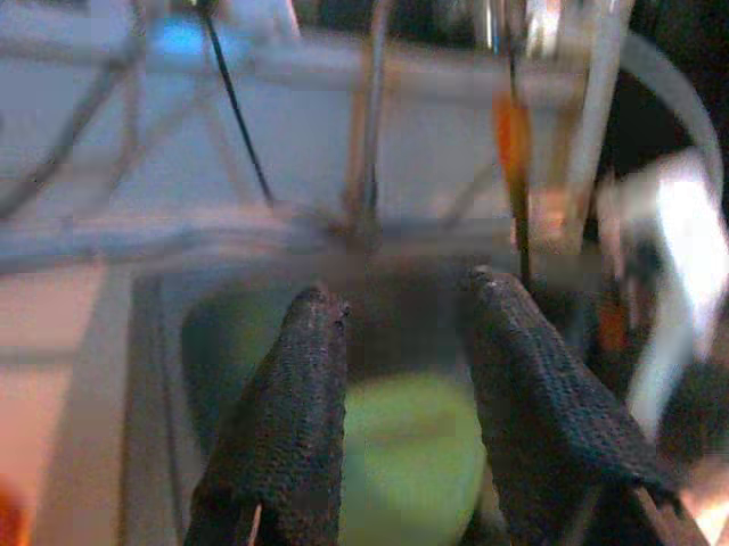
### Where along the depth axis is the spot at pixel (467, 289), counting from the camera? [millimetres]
95 mm

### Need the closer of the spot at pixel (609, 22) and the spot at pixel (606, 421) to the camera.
the spot at pixel (606, 421)

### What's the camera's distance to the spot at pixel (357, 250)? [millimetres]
573 mm

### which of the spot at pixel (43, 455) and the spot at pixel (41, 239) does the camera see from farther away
the spot at pixel (41, 239)

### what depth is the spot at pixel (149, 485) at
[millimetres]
212 mm

